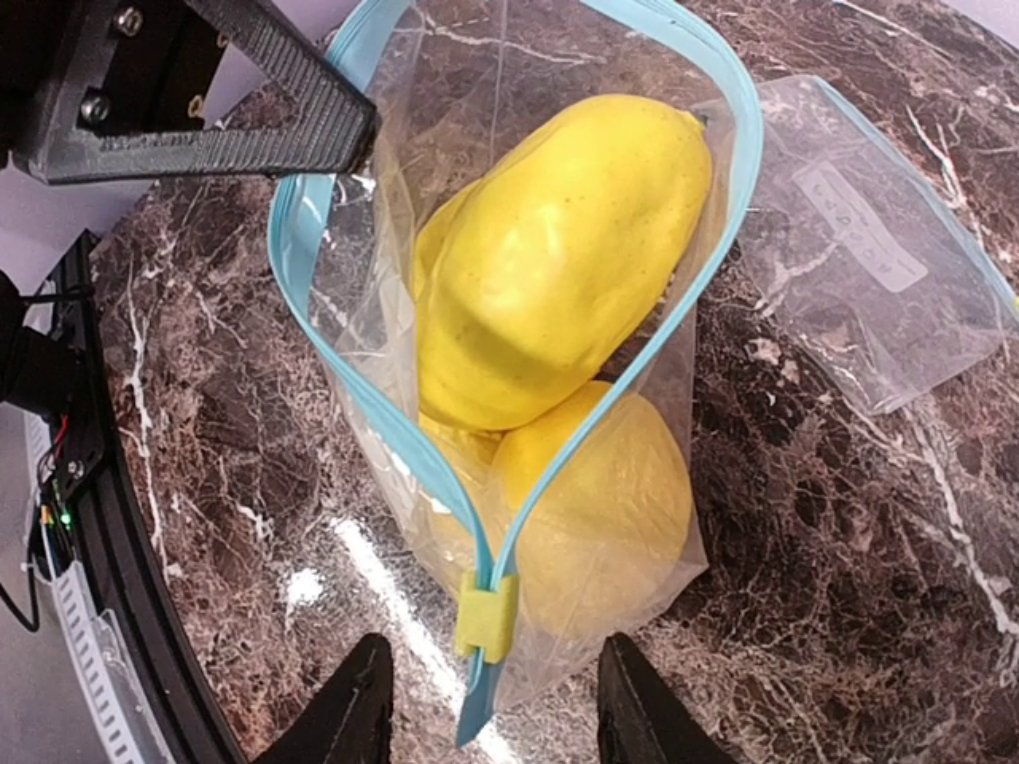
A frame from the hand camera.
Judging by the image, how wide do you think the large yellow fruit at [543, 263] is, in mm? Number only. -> 58
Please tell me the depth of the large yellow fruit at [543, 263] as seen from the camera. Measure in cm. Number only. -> 12.6
